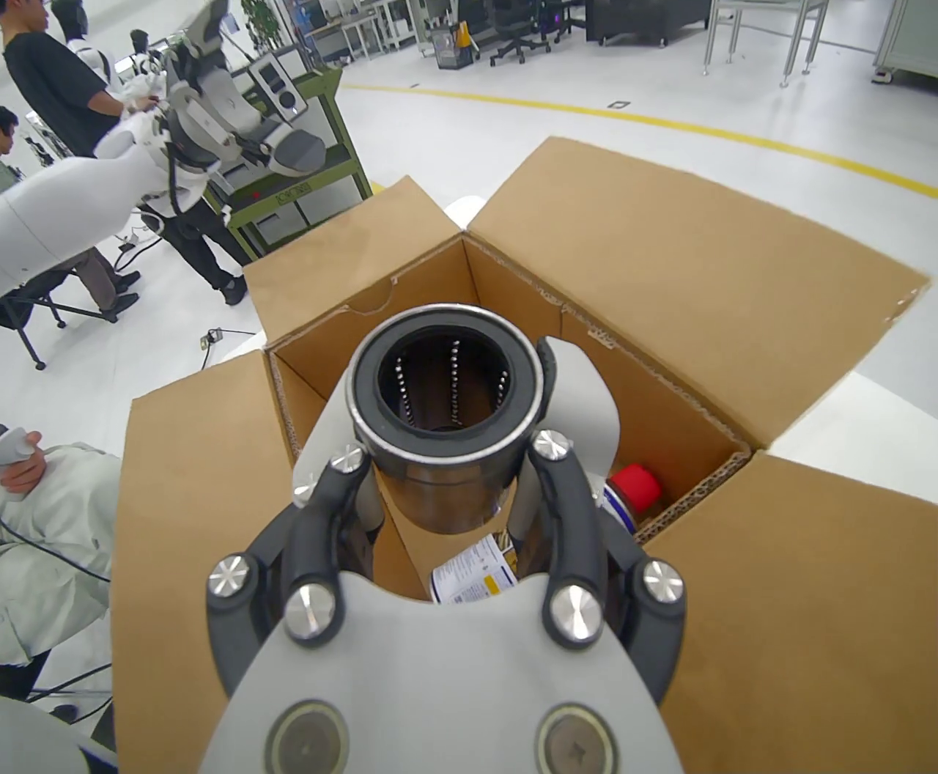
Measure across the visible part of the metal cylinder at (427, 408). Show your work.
Physical size: about 4.9 cm
Edge pixels: (348, 379), (525, 445)
Apparent size = sqrt((525 - 348)^2 + (445 - 379)^2) = 189 px
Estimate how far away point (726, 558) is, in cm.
12.8
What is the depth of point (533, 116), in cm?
230.8
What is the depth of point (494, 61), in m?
3.192
